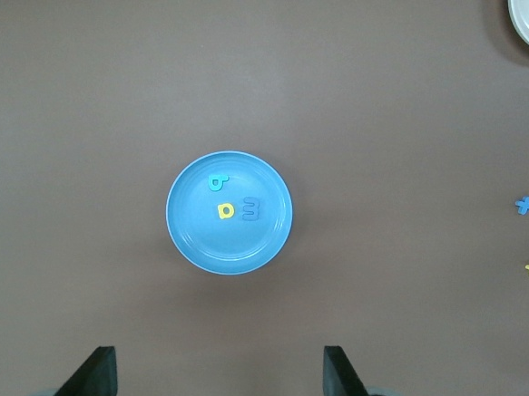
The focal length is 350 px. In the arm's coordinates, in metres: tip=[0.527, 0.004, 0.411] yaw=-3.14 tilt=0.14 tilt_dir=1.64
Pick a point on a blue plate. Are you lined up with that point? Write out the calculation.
Blue plate: at (229, 208)
Going straight down, the gripper lands at: (234, 203)
Error right in the image: about -0.008 m
Error up in the image: about -0.009 m
Image right, in the arm's axes = (cos(yaw), sin(yaw)) = (cos(-3.14), sin(-3.14)) = (-1.000, -0.002)
Image up, in the arm's axes = (-sin(yaw), cos(yaw)) = (0.002, -1.000)
Move = error right * image right + error up * image up = -0.008 * (-1.000, -0.002) + (-0.009) * (0.002, -1.000) = (0.008, 0.009) m
Goal = tip + move = (0.527, 0.004) + (0.008, 0.009) = (0.535, 0.013) m
Distance to move = sqrt(0.008^2 + 0.009^2) = 0.012 m
Lined up (within 0.02 m)? 0.012 < 0.02, so yes
